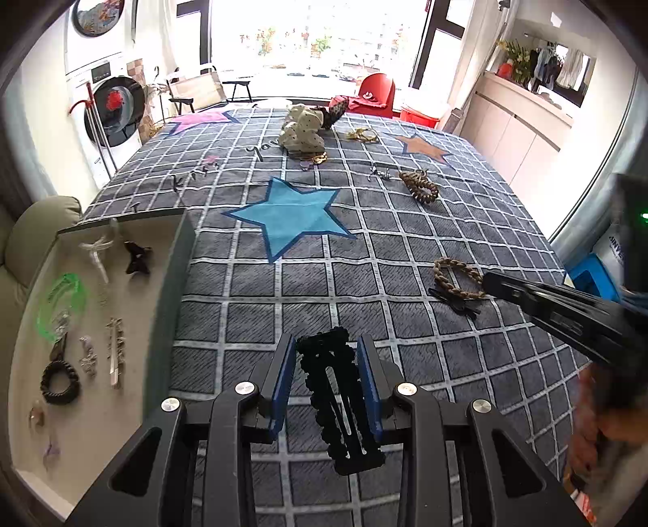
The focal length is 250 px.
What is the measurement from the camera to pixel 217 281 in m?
0.198

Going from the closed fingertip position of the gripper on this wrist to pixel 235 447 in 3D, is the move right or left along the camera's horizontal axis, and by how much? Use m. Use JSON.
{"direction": "left", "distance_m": 0.024}

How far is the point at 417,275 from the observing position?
227mm

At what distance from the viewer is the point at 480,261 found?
0.253 m

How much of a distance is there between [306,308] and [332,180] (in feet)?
0.603

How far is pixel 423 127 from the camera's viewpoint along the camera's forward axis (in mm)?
516

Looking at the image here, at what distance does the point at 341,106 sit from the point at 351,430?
0.454m

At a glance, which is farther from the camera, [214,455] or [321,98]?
[321,98]

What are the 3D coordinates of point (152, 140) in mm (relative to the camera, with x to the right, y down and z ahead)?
(-355, -279, 362)

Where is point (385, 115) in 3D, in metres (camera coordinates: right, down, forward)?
(0.406, -1.121, 1.441)

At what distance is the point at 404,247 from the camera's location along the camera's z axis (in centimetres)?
24.8

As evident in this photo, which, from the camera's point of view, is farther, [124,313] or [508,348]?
[508,348]

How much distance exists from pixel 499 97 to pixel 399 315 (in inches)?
80.12

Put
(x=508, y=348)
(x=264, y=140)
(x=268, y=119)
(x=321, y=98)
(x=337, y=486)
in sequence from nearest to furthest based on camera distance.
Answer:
(x=337, y=486) < (x=508, y=348) < (x=264, y=140) < (x=268, y=119) < (x=321, y=98)

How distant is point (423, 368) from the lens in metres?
0.174

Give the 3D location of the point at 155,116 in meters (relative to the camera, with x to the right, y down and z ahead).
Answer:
(-1.335, -1.252, 1.305)

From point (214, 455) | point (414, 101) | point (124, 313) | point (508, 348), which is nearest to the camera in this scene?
point (214, 455)

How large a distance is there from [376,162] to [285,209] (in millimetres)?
178

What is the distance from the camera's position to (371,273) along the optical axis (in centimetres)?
22.0

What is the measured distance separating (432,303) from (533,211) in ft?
4.611

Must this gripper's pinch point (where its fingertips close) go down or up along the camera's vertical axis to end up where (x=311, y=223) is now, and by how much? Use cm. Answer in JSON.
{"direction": "up", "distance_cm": 9.0}

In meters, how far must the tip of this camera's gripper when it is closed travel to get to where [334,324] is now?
0.058

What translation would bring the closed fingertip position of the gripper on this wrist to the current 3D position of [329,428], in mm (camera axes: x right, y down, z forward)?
(1, 38, -25)

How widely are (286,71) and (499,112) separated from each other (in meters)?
1.719

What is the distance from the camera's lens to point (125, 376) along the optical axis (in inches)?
5.23

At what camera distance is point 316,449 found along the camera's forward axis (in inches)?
5.25

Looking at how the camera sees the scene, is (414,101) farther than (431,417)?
Yes
